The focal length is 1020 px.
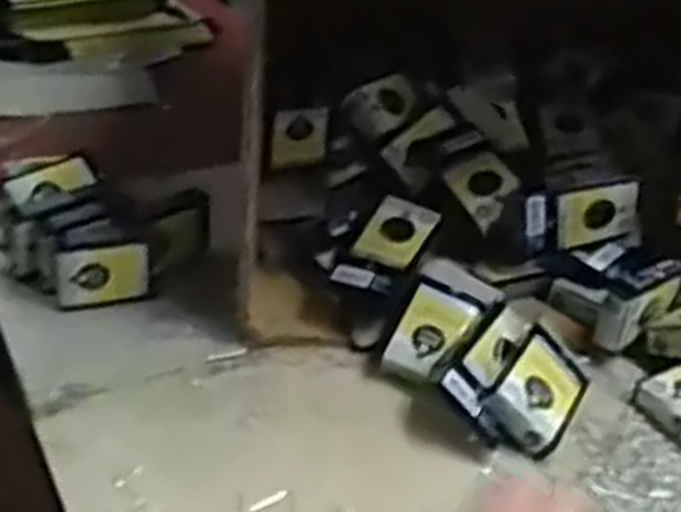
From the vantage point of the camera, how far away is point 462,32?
0.92 meters

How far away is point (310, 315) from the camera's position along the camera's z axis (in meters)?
0.73

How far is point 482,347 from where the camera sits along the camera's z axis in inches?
26.24

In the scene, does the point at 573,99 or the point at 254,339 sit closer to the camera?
the point at 254,339

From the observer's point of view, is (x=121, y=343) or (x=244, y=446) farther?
(x=121, y=343)

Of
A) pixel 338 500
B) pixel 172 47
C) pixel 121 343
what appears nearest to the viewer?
pixel 338 500

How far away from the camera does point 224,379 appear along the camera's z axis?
26.89 inches

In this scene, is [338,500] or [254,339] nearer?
[338,500]

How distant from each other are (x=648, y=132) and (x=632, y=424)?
1.009 feet

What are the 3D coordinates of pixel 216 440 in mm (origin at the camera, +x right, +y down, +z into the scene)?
(-76, 113, 633)

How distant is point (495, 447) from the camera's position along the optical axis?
2.094 ft

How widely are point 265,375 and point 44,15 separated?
0.58m

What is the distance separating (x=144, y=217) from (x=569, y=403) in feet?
1.04

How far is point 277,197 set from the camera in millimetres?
827

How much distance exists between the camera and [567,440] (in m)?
0.65

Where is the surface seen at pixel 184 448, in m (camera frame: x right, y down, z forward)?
(-0.094, 0.116, 0.626)

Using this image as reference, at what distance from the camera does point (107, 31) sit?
111.4cm

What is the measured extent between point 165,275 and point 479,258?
0.757ft

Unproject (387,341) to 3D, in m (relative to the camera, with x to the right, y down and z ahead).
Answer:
(0.032, 0.057, 0.695)

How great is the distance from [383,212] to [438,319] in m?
0.10

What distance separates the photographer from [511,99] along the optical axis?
84.1 centimetres

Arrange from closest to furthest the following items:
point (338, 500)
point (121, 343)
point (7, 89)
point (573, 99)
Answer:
point (338, 500), point (121, 343), point (573, 99), point (7, 89)

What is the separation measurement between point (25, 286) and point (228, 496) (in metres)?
0.25
